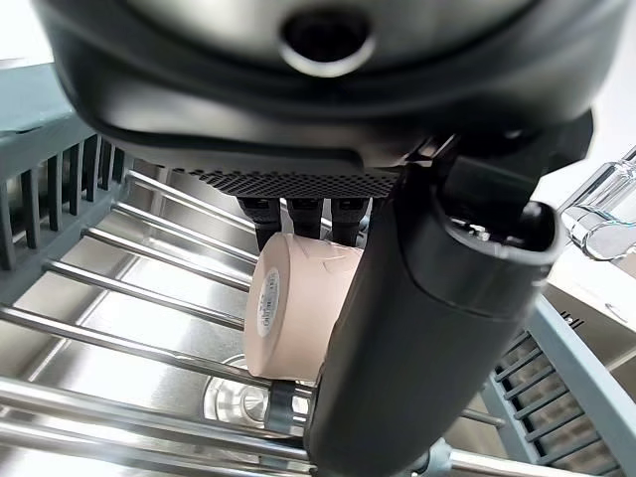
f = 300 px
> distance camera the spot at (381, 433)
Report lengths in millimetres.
86
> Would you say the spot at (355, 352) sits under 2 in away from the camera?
No
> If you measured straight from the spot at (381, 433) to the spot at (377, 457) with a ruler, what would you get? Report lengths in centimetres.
1.3
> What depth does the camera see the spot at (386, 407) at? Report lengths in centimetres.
8.1
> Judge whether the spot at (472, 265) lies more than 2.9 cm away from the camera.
Yes
